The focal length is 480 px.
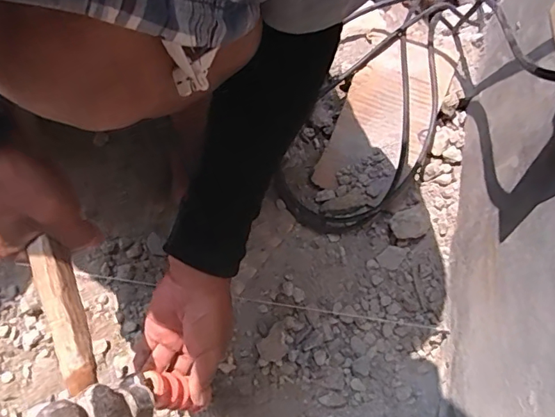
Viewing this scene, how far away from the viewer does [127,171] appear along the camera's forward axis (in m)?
0.638

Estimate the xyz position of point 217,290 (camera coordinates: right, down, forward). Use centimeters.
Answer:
(-5.5, 7.6, 45.1)

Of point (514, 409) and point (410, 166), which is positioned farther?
point (410, 166)

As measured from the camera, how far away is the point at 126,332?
0.601 metres

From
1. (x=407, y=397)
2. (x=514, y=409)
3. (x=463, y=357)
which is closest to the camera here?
(x=514, y=409)

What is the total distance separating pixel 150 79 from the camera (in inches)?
8.62

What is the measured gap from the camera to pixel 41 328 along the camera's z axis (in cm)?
60.3

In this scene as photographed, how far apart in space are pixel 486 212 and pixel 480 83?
17.9 centimetres

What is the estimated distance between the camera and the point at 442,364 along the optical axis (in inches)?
22.47

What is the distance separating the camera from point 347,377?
1.888ft

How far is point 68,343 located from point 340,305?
33.0cm

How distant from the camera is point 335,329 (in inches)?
23.19

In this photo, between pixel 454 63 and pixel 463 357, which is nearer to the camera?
pixel 463 357

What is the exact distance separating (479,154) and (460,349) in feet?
0.724

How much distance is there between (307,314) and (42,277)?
31.4cm

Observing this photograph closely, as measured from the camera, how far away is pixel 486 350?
17.86 inches

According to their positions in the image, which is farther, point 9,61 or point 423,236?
point 423,236

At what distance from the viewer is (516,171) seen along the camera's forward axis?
0.447 m

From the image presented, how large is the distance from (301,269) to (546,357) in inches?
12.22

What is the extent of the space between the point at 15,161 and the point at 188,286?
17.8 cm

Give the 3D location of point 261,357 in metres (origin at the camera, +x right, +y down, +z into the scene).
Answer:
(-0.018, 0.175, 0.573)

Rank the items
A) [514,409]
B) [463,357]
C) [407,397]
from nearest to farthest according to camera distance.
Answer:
[514,409]
[463,357]
[407,397]

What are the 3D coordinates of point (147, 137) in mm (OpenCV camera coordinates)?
(-168, -92, 629)
